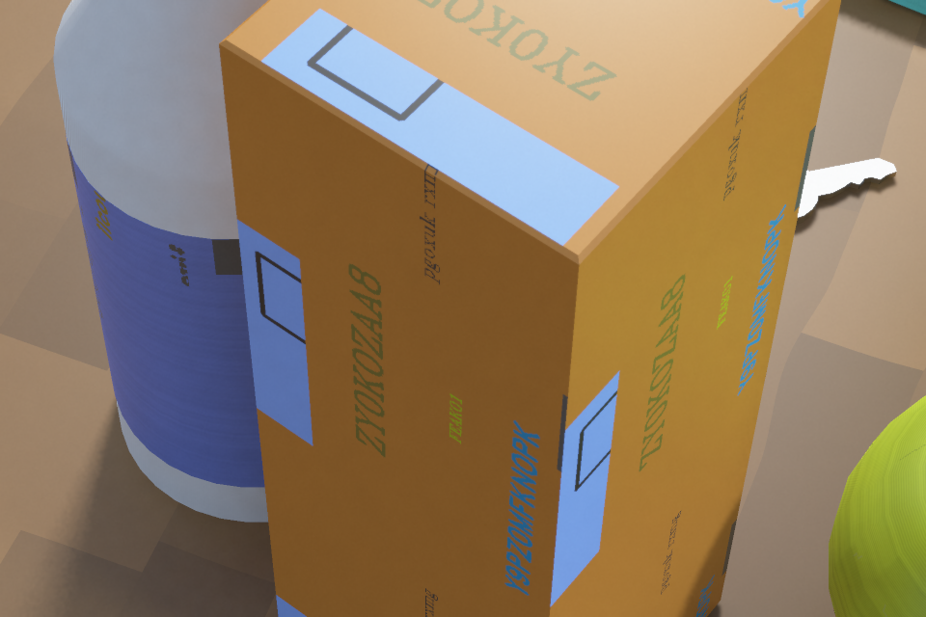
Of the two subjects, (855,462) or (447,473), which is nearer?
(447,473)

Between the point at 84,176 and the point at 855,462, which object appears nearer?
the point at 84,176

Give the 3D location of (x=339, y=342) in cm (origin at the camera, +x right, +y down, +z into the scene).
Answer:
(-2.1, 0.6, 40.5)

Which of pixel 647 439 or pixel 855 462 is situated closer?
pixel 647 439

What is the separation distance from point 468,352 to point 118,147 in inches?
3.98

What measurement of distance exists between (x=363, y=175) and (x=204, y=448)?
0.170m

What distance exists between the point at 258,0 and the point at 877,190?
221mm

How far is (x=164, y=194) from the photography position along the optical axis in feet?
1.474

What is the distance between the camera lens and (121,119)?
0.444m

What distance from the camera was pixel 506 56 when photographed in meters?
0.362

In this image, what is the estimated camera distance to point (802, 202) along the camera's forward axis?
59.4cm

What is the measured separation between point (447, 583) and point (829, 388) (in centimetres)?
15.6

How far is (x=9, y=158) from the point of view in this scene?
1.980ft

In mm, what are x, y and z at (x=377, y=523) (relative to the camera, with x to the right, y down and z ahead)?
(-16, 40, 444)

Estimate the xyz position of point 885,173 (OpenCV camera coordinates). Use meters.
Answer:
(0.106, -0.034, 0.601)

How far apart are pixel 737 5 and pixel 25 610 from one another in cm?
23.9

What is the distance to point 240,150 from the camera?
0.382m

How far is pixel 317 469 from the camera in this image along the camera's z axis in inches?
17.52

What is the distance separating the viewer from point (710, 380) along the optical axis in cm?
42.9

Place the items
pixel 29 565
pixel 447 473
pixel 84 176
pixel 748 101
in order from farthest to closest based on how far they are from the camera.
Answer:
pixel 29 565, pixel 84 176, pixel 447 473, pixel 748 101

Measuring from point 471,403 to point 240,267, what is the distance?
0.091 meters

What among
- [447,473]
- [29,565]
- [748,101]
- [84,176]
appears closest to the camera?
[748,101]

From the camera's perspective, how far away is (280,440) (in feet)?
1.467
